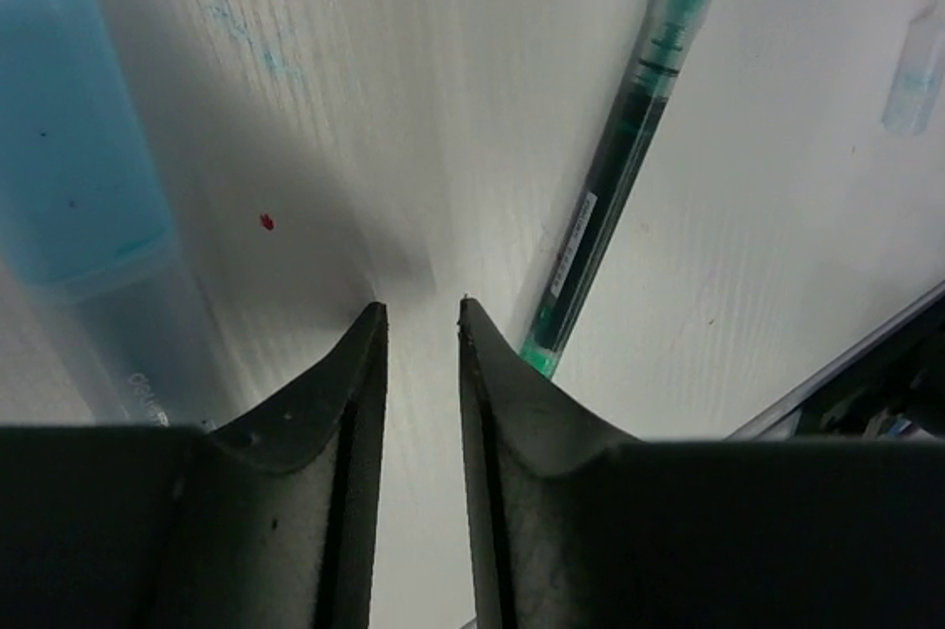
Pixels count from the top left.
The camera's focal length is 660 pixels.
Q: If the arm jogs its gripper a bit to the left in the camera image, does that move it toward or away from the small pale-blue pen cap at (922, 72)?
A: Away from
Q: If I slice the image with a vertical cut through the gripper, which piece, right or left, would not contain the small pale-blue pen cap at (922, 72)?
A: Left
